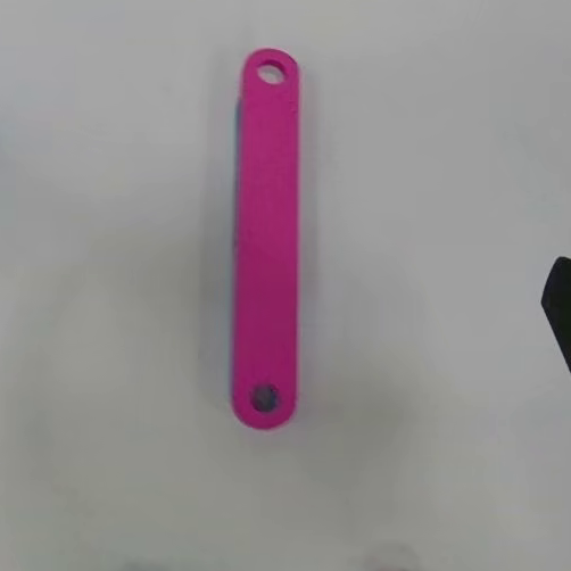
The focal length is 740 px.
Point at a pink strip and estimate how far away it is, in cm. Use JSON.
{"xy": [266, 203], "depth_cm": 23.8}
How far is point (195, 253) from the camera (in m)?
0.24
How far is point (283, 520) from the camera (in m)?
0.22
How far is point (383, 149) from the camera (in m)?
0.26
